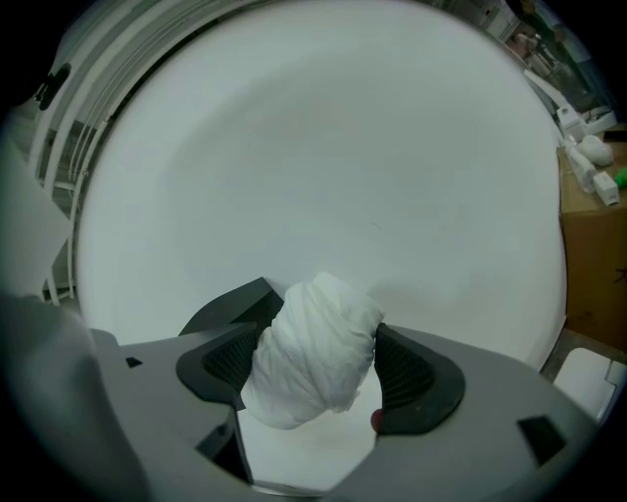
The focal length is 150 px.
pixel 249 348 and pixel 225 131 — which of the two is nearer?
pixel 249 348

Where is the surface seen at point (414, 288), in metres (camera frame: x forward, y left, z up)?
(0.158, -0.122, -0.048)

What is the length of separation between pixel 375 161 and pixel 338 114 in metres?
0.08

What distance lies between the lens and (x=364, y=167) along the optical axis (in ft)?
0.50

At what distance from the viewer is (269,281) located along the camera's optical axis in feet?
0.55

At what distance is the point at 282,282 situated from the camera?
16.7 centimetres

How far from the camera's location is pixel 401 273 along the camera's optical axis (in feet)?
0.52

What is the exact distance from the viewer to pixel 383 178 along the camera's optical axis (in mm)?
153

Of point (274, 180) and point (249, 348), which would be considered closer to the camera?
point (249, 348)

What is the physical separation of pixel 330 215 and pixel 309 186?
4.1 cm

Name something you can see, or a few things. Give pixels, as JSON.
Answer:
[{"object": "holder", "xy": [235, 299]}, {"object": "roll", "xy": [313, 351]}]

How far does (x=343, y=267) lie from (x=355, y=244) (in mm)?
28

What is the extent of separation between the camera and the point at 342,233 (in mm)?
160

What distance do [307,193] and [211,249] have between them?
0.460ft

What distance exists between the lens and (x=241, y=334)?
6.7 centimetres

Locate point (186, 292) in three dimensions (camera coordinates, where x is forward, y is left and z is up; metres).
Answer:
(0.173, 0.189, -0.064)

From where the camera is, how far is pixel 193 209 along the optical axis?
0.17 metres
